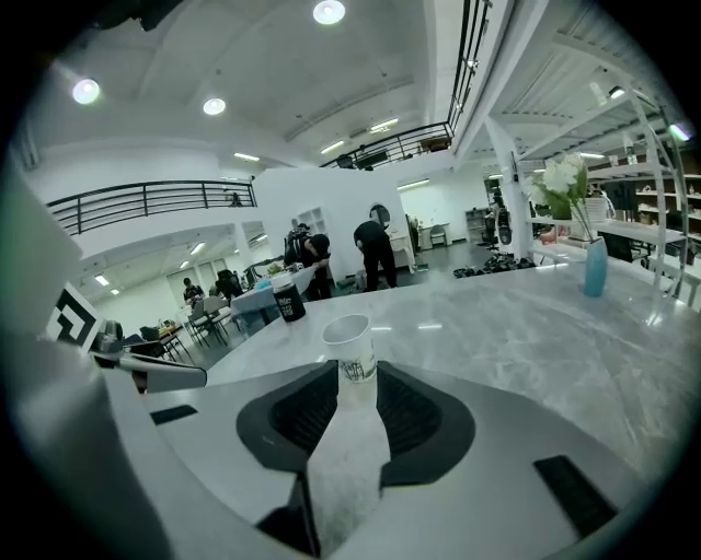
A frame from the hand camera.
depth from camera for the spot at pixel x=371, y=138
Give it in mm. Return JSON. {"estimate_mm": 5837}
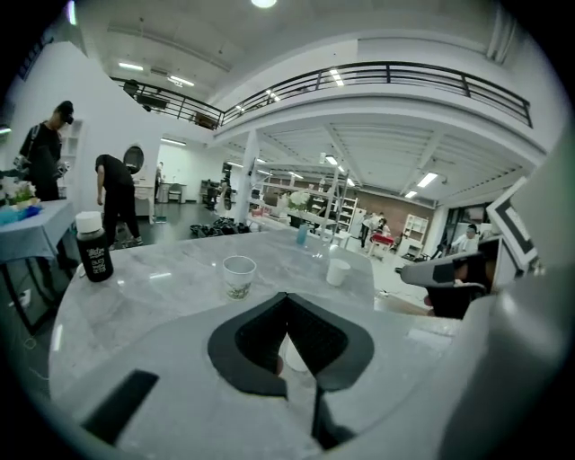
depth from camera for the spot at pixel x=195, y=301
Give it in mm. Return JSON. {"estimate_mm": 244}
